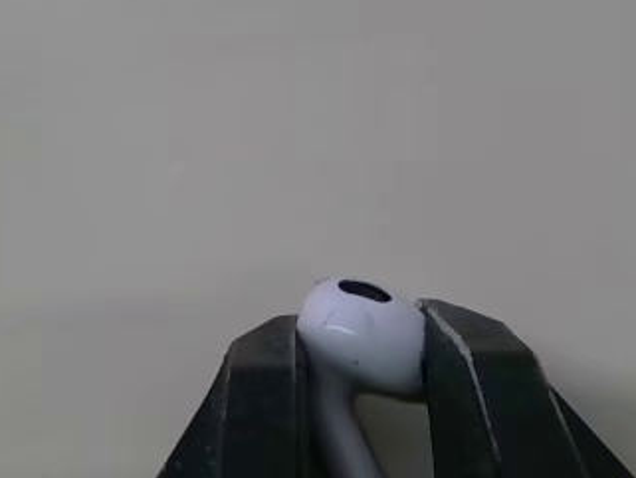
The white earbud at [361, 358] is how far from the camera? Answer in centimeters. Format: JSON
=> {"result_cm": 9.0}
Point [341, 359] is how far from the camera? Answer in centimeters. Format: JSON
=> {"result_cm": 9.0}
Point [434, 429] is how far from the camera? Answer in centimeters. Format: JSON
=> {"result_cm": 8.5}
